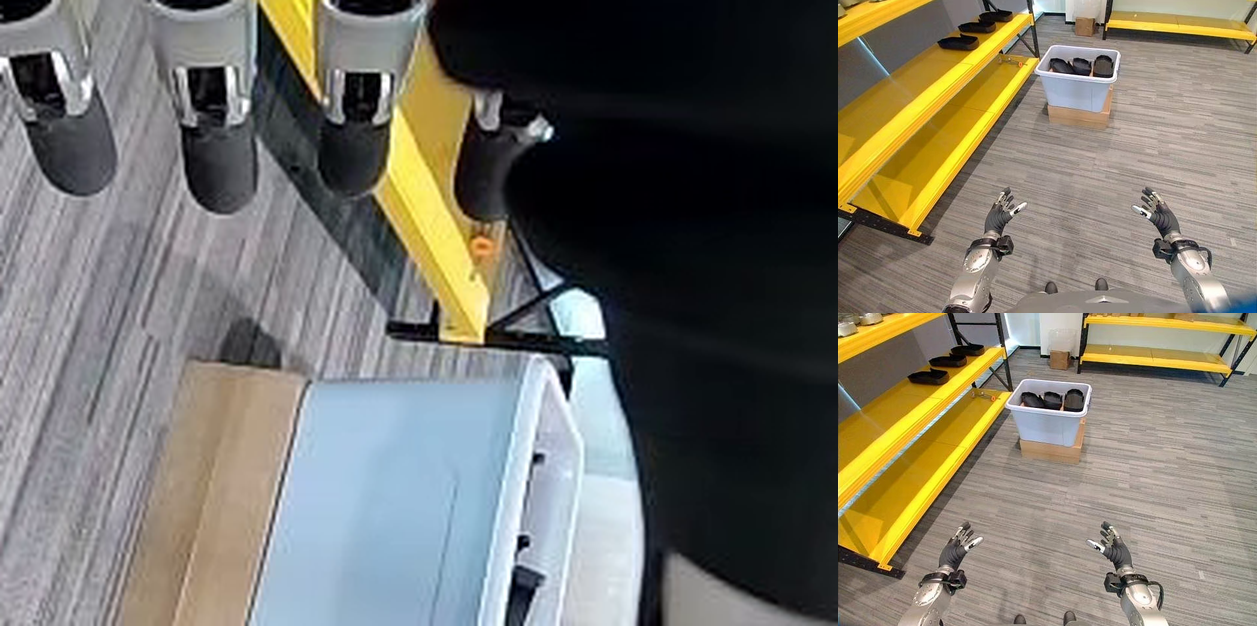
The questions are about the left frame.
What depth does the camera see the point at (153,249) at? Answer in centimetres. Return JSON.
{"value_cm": 96.6}
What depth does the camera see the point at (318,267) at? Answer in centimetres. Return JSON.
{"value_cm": 130.4}
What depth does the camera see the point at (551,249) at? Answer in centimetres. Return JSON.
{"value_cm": 7.0}
